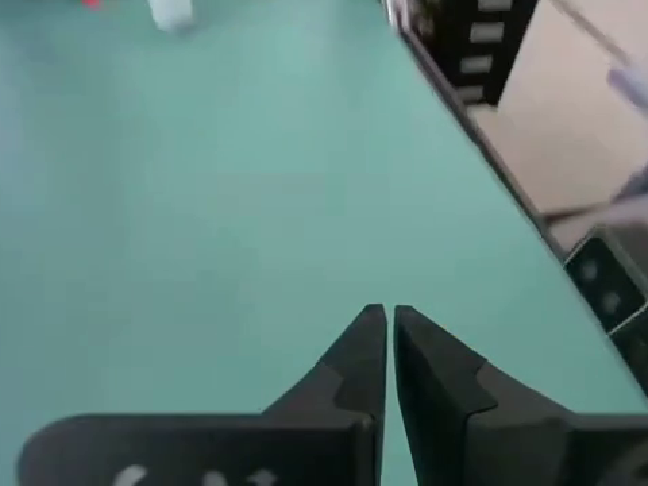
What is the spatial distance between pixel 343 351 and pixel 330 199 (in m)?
0.203

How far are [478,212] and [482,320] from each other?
77 millimetres

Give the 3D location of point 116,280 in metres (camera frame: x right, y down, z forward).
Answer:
(-0.109, 0.020, 0.237)

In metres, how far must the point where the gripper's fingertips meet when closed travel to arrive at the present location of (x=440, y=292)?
0.136

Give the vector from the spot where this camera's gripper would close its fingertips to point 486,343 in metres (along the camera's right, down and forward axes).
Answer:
(0.066, 0.031, 0.109)

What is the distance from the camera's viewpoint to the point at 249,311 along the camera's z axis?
0.748ft

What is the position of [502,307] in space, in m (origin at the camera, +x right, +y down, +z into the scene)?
(0.097, 0.035, 0.231)

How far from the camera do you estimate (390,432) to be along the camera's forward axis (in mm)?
192

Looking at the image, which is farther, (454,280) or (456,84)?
(456,84)

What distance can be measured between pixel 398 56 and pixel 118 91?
228 mm

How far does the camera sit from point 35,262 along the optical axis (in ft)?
0.795

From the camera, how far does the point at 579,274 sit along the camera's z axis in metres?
0.207

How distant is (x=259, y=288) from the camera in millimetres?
236

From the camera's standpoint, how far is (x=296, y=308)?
0.230 metres

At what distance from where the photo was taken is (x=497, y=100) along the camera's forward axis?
623mm

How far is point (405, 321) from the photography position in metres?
0.092

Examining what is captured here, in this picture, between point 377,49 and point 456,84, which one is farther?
point 456,84

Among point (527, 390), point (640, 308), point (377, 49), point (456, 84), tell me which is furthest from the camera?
point (456, 84)

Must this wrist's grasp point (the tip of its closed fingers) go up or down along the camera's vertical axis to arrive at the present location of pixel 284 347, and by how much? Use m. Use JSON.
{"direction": "down", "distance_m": 0.031}

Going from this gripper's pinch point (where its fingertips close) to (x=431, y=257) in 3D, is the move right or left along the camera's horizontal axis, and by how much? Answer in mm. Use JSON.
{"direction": "right", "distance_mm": 45}

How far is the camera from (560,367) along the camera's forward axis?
209 mm

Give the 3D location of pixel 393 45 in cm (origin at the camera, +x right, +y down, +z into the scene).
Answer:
(6.3, -17.7, 38.8)

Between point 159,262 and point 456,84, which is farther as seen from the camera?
point 456,84

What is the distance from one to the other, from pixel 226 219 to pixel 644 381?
233 mm

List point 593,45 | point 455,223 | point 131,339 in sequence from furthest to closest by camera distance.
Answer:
point 593,45, point 455,223, point 131,339

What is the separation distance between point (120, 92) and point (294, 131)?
0.136m

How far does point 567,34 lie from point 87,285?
2.245 m
